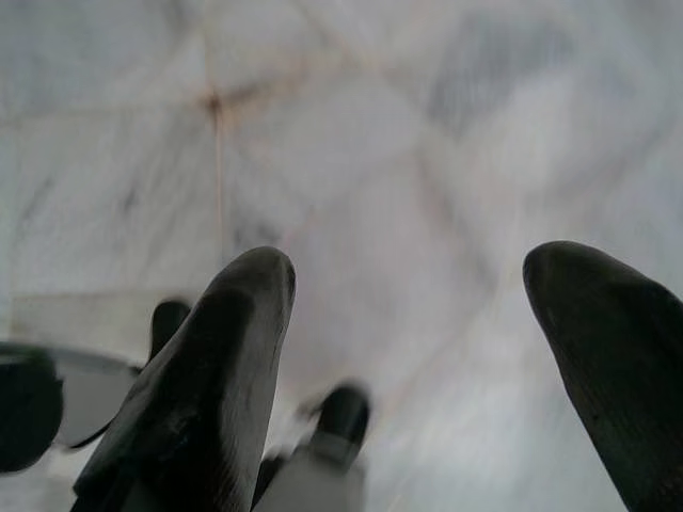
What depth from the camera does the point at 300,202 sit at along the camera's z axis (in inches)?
26.44

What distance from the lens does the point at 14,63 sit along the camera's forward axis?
0.864 metres

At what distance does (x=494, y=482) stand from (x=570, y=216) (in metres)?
0.398

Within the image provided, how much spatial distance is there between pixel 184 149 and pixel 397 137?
349 millimetres

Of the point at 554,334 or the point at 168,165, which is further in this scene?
the point at 168,165

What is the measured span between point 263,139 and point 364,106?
0.556ft

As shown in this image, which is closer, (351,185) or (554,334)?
(554,334)

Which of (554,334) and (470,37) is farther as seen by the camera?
(470,37)

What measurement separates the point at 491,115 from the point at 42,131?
802 millimetres

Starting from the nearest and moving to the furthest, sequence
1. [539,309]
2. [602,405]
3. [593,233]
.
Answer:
[602,405] < [539,309] < [593,233]

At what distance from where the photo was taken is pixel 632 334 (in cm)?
6.6

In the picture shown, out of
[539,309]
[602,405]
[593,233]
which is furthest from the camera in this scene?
[593,233]

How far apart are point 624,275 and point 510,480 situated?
0.641 metres

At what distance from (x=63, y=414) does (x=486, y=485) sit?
1.765 feet

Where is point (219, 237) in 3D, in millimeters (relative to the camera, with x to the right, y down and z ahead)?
(-195, -25, 679)

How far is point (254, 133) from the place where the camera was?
0.691 m

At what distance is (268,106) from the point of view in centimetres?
69.4

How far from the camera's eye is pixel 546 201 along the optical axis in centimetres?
63.6

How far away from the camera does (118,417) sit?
6.4 centimetres

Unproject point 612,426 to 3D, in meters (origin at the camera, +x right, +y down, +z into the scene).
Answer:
(0.045, 0.029, 0.071)

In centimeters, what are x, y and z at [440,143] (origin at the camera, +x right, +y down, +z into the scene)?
(14.9, -16.9, 66.1)

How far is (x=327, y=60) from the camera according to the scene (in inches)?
27.26

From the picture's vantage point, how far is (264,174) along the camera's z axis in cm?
68.2
